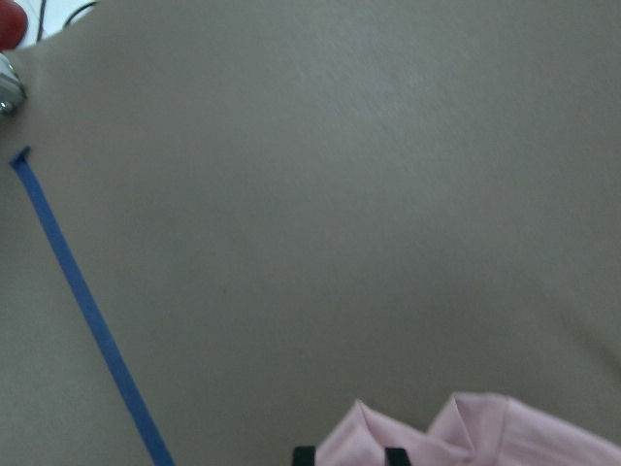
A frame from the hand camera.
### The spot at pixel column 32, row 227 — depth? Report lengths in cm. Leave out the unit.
28.3

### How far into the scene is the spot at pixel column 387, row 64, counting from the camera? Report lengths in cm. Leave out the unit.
24.1

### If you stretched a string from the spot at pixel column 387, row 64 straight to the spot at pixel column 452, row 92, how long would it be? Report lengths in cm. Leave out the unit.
3.8

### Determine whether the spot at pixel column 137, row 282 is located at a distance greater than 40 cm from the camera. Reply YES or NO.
NO

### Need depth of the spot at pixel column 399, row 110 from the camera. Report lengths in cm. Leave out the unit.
23.4

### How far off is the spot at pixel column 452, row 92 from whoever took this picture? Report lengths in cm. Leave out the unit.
22.8

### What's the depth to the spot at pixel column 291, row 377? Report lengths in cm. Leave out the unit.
22.1

